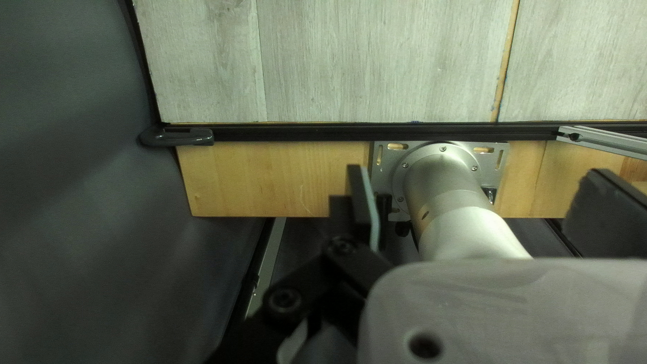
Tell me if the spot at pixel (465, 152) is beyond 300 mm from the camera.
A) Yes
B) No
Answer: A
am i right that the spot at pixel (96, 270) is further from camera than the spot at pixel (146, 195)
A) Yes
B) No
Answer: B
Which has the larger distance to the camera, the spot at pixel (544, 57) or the spot at pixel (33, 147)?
A) the spot at pixel (33, 147)
B) the spot at pixel (544, 57)
Answer: B
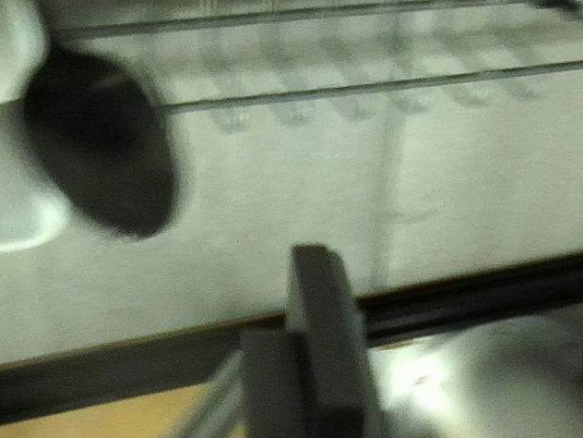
Tell me if the spot at pixel (90, 348) is beyond 1000 mm from the camera.
A) No
B) Yes
Answer: A
am i right that the spot at pixel (383, 44) is further from camera than the spot at pixel (342, 342)
A) Yes
B) No
Answer: A
Which has the larger distance to the camera, the spot at pixel (144, 285) or the spot at pixel (461, 307)?
A) the spot at pixel (144, 285)
B) the spot at pixel (461, 307)
Answer: B
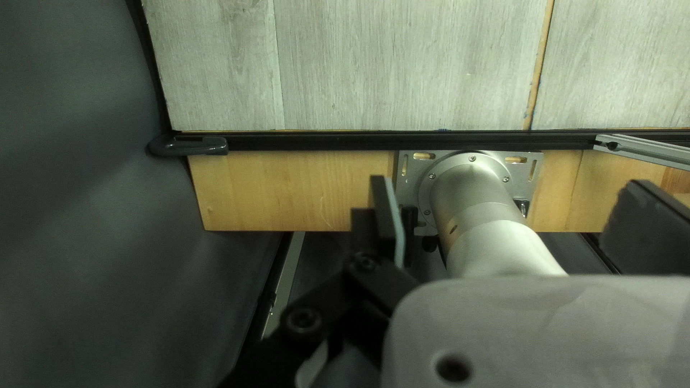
Tell me if the spot at pixel (566, 352) is beyond 40 mm from the camera.
A) No
B) Yes
Answer: B
am i right that the spot at pixel (114, 70) is further from camera than the spot at pixel (87, 306)
A) Yes
B) No
Answer: A
Which has the larger distance to the camera, the spot at pixel (149, 93) or the spot at pixel (367, 271)?
A) the spot at pixel (149, 93)
B) the spot at pixel (367, 271)
Answer: A
